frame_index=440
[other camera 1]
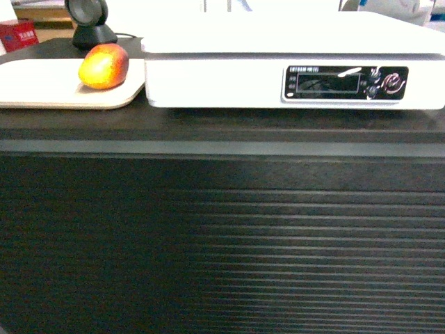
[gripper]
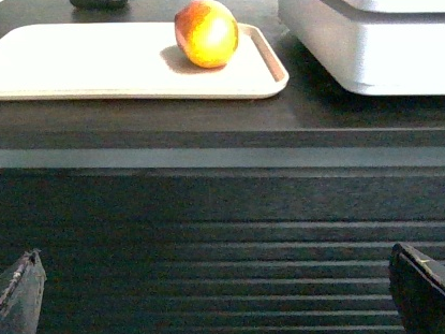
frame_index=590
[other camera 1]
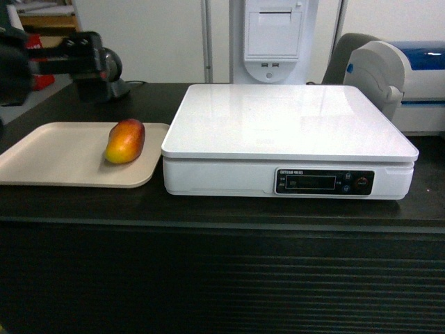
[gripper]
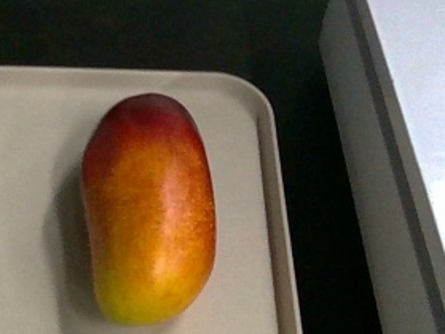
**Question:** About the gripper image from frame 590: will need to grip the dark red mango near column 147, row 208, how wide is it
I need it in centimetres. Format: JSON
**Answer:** {"answer_cm": 5.6}

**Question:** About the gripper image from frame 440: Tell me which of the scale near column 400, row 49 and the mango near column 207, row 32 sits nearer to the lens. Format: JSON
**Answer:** {"answer": "scale"}

